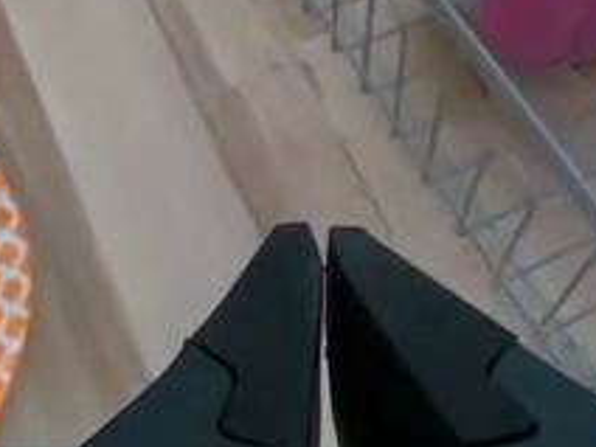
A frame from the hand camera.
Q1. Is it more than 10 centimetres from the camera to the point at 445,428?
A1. no

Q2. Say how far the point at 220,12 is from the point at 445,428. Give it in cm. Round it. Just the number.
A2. 43

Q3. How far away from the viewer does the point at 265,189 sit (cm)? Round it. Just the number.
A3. 42

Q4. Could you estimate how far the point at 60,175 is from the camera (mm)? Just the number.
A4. 412

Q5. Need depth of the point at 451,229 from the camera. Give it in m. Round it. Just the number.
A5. 0.43

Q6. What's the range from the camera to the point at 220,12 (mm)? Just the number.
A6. 470

